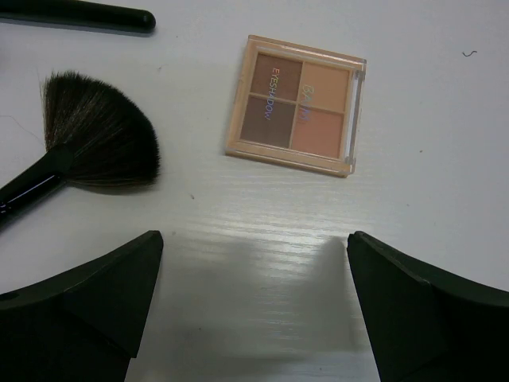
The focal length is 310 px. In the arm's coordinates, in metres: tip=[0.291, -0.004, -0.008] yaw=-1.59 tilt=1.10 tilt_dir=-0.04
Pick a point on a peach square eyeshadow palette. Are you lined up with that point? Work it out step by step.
Peach square eyeshadow palette: pixel (297, 106)
Spot straight below the gripper: (253, 241)
Offset right in the image ≈ 0.024 m
Offset up in the image ≈ 0.072 m
Image right, in the arm's axes = (cos(yaw), sin(yaw)) = (cos(-1.59), sin(-1.59)) = (-0.019, -1.000)
Image up, in the arm's axes = (-sin(yaw), cos(yaw)) = (1.000, -0.019)
Move = offset right * image right + offset up * image up = 0.024 * (-0.019, -1.000) + 0.072 * (1.000, -0.019) = (0.072, -0.025) m
New position = tip + move = (0.291, -0.004) + (0.072, -0.025) = (0.363, -0.029) m
Length of the move = sqrt(0.072^2 + (-0.025)^2) = 0.076 m
Lined up (within 0.02 m)? 0.076 >= 0.02, so no
